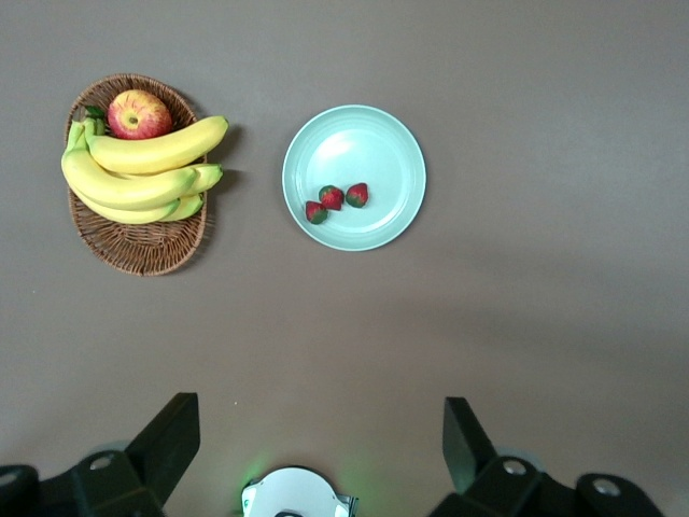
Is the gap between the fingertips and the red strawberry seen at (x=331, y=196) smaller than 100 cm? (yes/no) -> Yes
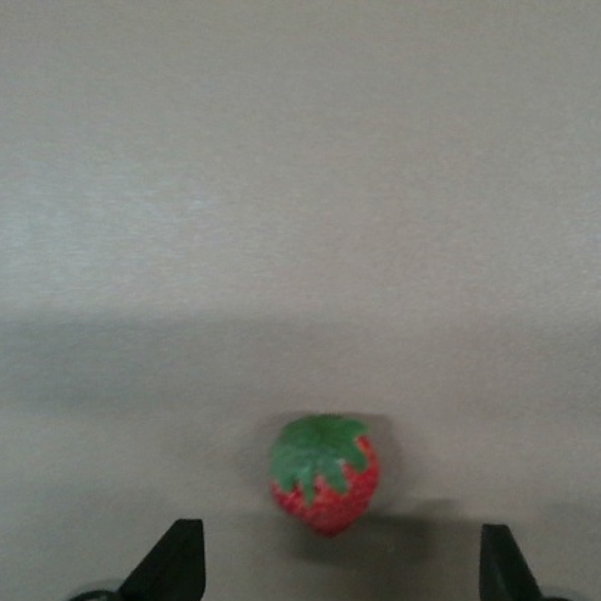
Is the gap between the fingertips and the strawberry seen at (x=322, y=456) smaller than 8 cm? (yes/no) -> Yes
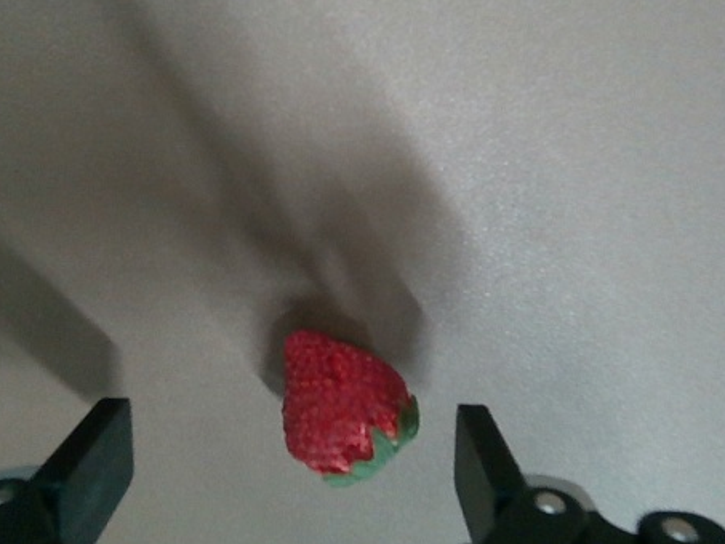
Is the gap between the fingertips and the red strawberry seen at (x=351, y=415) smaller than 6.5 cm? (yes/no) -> Yes
